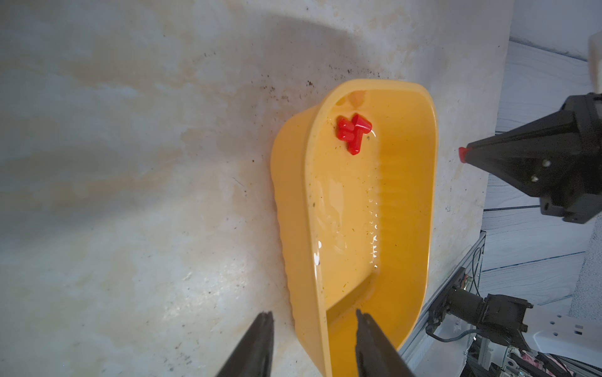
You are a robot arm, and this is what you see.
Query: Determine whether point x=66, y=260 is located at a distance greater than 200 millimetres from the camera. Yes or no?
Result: No.
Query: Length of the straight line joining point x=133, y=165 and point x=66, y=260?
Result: ~52 millimetres.
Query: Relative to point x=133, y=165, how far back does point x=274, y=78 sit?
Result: ~42 millimetres.
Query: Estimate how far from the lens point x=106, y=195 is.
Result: ~109 millimetres.
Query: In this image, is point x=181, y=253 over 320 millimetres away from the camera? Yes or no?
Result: No.
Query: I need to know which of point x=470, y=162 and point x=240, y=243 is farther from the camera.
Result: Point x=470, y=162.
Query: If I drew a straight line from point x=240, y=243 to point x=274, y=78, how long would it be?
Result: ~118 millimetres.
